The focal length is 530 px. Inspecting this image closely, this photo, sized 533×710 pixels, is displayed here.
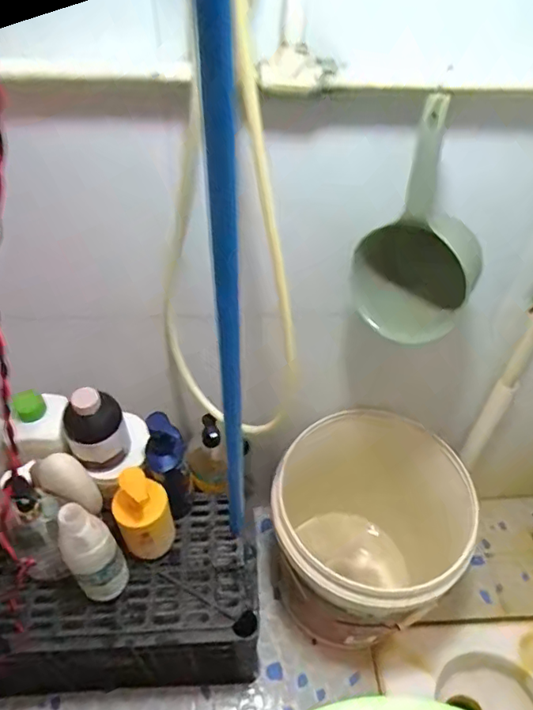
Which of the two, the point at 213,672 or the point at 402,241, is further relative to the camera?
the point at 213,672

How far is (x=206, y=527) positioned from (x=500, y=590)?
609mm

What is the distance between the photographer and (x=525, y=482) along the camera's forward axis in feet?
3.75

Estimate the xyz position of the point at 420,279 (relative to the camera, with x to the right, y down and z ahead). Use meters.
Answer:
(0.171, -0.084, 0.592)

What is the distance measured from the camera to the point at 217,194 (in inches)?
12.94

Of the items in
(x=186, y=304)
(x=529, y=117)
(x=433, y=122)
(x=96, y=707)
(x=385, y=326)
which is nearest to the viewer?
(x=433, y=122)

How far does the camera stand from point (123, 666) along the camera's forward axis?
88.8cm

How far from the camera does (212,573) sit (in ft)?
2.61

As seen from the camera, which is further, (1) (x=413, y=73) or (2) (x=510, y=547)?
(2) (x=510, y=547)

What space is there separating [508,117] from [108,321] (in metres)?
0.56

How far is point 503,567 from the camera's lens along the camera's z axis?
42.45 inches

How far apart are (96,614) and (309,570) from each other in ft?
1.03

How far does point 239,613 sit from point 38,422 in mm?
394

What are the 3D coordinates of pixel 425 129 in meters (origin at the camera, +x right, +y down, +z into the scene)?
(0.145, -0.206, 0.487)

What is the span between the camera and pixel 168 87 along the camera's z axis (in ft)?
1.66

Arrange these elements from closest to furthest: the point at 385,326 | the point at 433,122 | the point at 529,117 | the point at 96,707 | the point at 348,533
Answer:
the point at 433,122, the point at 529,117, the point at 385,326, the point at 96,707, the point at 348,533

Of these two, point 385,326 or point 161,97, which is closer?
point 161,97

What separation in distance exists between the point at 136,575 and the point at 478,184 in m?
0.72

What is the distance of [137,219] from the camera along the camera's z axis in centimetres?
77.4

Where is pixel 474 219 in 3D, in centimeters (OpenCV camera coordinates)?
(25.0, -16.4, 64.4)

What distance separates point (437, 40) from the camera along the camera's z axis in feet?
2.21

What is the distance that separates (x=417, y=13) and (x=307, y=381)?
1.618 feet

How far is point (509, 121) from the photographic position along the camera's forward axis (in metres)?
0.56
